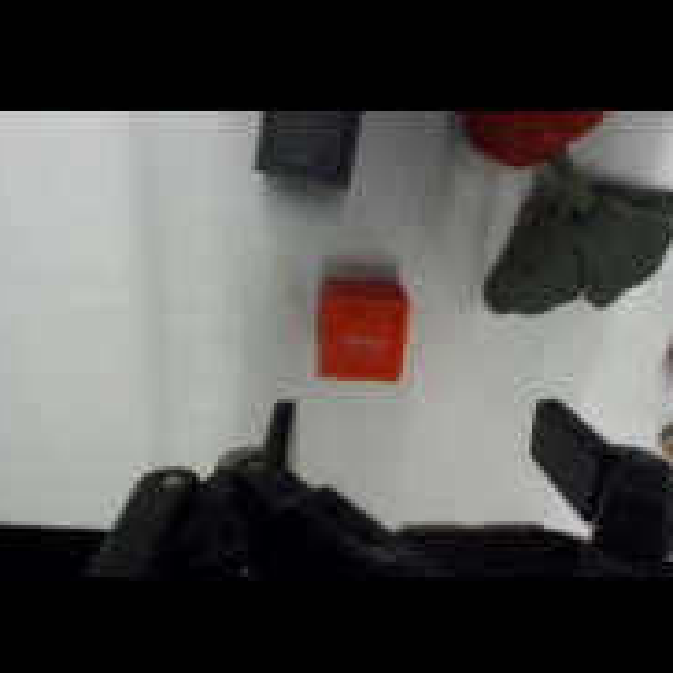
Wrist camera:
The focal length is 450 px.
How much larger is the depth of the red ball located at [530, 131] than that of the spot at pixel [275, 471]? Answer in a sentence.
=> Depth-wise, the red ball located at [530, 131] exceeds the spot at pixel [275, 471] by 13 centimetres.
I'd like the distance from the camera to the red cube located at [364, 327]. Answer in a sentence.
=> The distance between the camera and the red cube located at [364, 327] comes out to 28 centimetres.
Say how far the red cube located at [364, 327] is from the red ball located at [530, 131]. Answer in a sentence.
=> The distance separating the red cube located at [364, 327] and the red ball located at [530, 131] is roughly 14 centimetres.
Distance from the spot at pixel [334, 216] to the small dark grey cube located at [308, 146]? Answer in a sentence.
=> The direct distance between the small dark grey cube located at [308, 146] and the spot at pixel [334, 216] works out to 6 centimetres.
